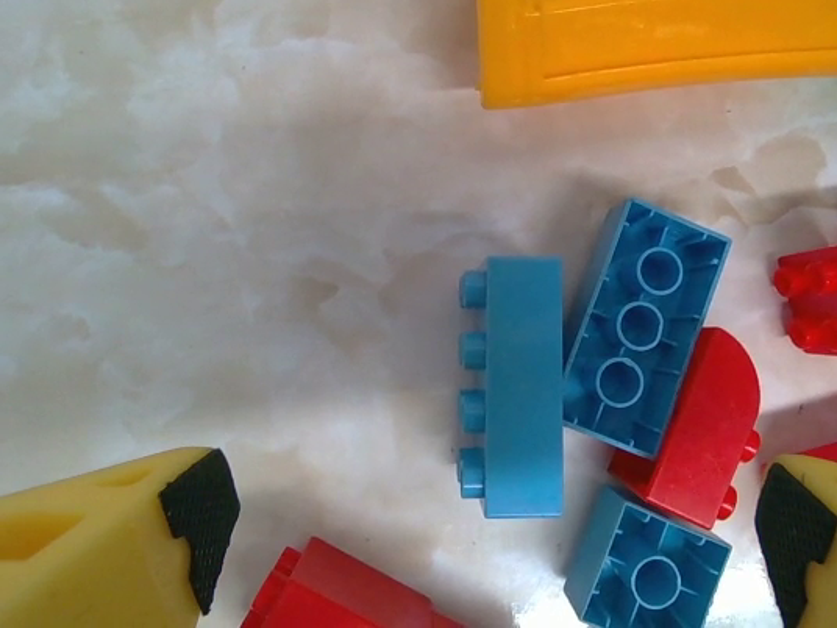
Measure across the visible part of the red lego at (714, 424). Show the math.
Actual span ~ 4.3 cm
Edges: (656, 506), (754, 369)
Span in the image = sqrt((754 - 656)**2 + (506 - 369)**2) = 168 px
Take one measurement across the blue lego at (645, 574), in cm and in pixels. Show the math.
Actual span ~ 3.6 cm
Edges: (578, 545), (710, 602)
Span in the image = sqrt((710 - 578)**2 + (602 - 545)**2) = 144 px
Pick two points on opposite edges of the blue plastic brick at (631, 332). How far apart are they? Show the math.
Actual span ~ 6.4 cm
Edges: (596, 434), (672, 216)
Span in the image = sqrt((672 - 596)**2 + (434 - 216)**2) = 231 px
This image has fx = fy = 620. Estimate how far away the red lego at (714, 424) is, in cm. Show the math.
Depth = focal length * actual span / span in the image = 620 * 4.3 / 168 = 15.9 cm
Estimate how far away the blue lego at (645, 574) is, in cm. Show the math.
Depth = focal length * actual span / span in the image = 620 * 3.6 / 144 = 15.5 cm
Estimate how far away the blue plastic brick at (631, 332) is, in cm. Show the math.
Depth = focal length * actual span / span in the image = 620 * 6.4 / 231 = 17.2 cm
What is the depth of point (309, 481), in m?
0.172
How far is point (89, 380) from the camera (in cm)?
16.9
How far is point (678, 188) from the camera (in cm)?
19.4
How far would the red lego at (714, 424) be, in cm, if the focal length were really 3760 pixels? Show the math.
Depth = focal length * actual span / span in the image = 3760 * 4.3 / 168 = 96.2 cm
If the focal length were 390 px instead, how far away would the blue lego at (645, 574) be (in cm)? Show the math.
Depth = focal length * actual span / span in the image = 390 * 3.6 / 144 = 9.8 cm
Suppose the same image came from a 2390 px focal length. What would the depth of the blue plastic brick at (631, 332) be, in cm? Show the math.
Depth = focal length * actual span / span in the image = 2390 * 6.4 / 231 = 66.2 cm
